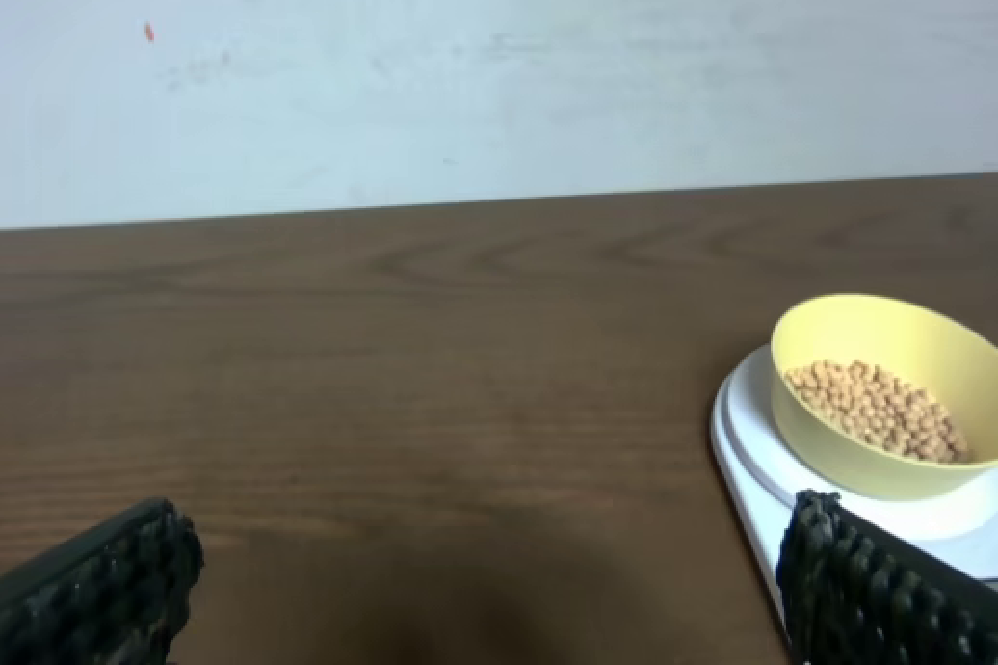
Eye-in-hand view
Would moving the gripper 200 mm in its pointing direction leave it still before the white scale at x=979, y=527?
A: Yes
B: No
B
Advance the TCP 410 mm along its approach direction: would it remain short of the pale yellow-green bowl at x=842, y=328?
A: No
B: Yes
A
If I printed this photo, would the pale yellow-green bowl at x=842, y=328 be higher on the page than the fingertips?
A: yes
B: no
A
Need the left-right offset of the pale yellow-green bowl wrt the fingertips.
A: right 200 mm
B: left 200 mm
A
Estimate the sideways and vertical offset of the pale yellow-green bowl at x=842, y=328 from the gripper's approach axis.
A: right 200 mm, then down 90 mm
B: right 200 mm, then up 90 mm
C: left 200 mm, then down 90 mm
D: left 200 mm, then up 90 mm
A
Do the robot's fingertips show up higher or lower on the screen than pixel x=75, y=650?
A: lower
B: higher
B
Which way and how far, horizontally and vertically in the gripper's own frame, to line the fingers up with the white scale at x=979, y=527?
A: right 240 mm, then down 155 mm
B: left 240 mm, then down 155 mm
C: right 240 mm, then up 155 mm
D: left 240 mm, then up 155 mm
A
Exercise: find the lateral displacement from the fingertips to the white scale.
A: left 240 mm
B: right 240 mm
B
